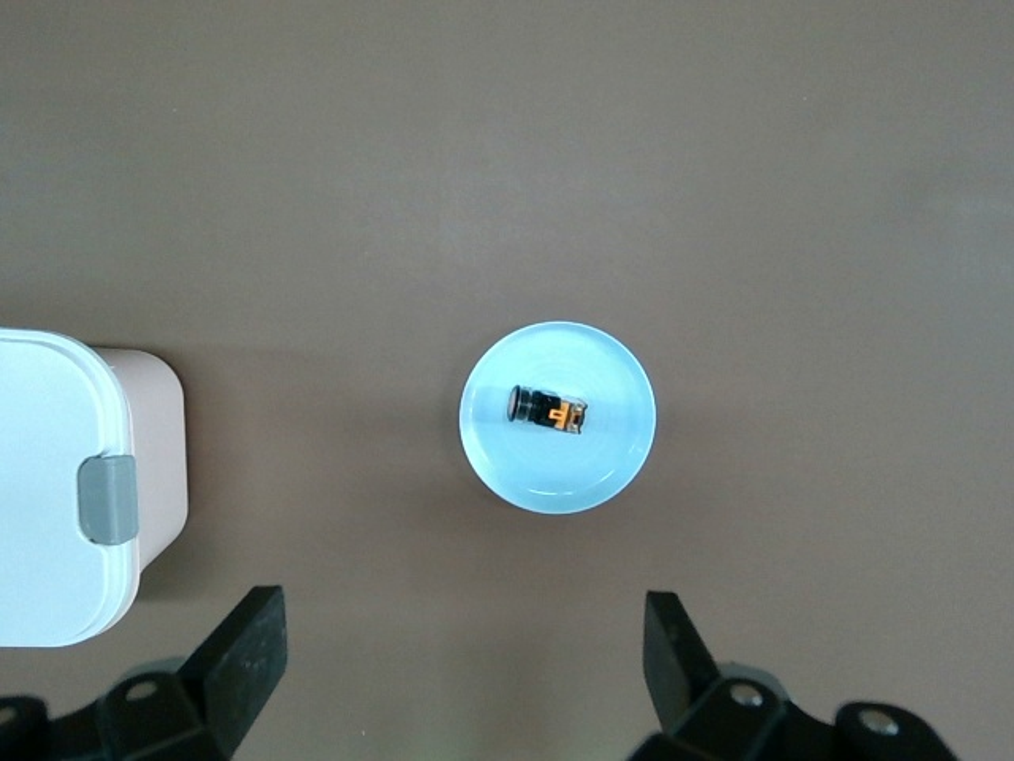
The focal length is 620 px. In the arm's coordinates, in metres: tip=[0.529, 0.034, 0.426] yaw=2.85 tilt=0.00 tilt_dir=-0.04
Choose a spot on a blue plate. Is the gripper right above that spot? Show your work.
Blue plate: at (550, 471)
Going straight down, the gripper lands at: (496, 393)
Gap right in the picture ≈ 0.050 m
Gap up in the picture ≈ -0.076 m
Picture right, in the arm's axes = (cos(yaw), sin(yaw)) = (cos(2.85), sin(2.85)) = (-0.958, 0.287)
Picture up, in the arm's axes = (-sin(yaw), cos(yaw)) = (-0.287, -0.958)
Move = gap right × picture right + gap up × picture up = 0.050 × (-0.958, 0.287) + (-0.076) × (-0.287, -0.958) = (-0.026, 0.087) m
Goal = tip + move = (0.529, 0.034) + (-0.026, 0.087) = (0.503, 0.121) m
Length of the move = √((-0.026)² + 0.087²) = 0.091 m
Lined up (within 0.02 m)? 0.091 ≥ 0.02, so no
